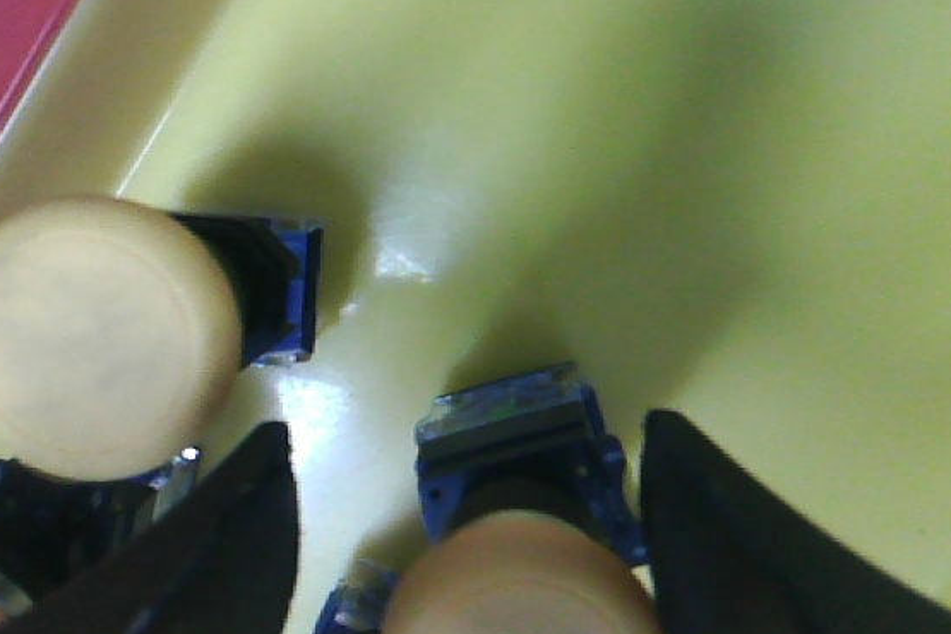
[INFO] fingertip distance (the yellow tray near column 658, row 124) (cm): 9
